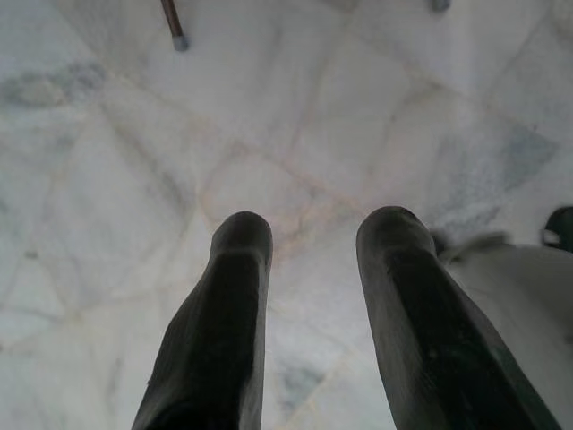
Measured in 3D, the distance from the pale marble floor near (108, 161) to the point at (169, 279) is 248 millimeters.
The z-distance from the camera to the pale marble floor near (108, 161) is 694 millimeters.
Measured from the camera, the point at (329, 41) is 612 millimeters away.
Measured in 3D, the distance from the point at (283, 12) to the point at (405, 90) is 244 millimeters.
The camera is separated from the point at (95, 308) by 719 millimeters.
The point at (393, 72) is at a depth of 593 millimeters.
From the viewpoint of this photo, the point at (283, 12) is 625 millimeters away.
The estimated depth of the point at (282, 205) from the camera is 637 millimeters.
